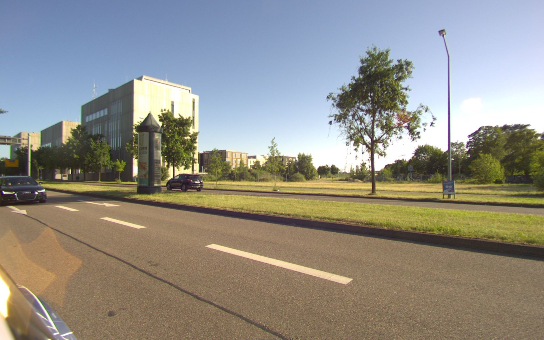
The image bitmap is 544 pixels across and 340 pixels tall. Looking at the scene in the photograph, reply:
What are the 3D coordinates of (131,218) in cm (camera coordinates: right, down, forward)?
(-477, 167, 986)

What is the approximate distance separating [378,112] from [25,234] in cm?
2320

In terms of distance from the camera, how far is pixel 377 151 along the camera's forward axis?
24242 mm

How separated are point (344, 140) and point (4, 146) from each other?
4594cm

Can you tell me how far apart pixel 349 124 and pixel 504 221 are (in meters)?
17.6

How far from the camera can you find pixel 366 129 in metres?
22.8

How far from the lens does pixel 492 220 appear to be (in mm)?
7496

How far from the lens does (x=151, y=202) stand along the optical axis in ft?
45.3

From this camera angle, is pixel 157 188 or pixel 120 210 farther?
pixel 157 188

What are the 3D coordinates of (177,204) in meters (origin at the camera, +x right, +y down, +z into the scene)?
(-3.99, 1.51, 12.48)

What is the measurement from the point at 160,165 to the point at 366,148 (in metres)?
17.1

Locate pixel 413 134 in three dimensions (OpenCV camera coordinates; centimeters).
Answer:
(1017, -232, 1973)

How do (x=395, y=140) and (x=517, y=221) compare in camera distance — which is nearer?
(x=517, y=221)

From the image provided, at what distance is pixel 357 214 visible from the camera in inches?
332

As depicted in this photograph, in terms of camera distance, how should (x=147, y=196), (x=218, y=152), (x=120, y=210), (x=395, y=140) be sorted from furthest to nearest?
(x=218, y=152)
(x=395, y=140)
(x=147, y=196)
(x=120, y=210)

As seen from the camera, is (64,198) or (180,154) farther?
(180,154)

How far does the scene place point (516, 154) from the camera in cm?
6598

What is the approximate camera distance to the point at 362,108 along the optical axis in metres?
21.6

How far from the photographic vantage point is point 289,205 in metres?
11.0

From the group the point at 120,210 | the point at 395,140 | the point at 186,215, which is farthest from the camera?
the point at 395,140

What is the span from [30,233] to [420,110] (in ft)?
78.3

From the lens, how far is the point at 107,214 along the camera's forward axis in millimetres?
11232

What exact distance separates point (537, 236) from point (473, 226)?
1144mm
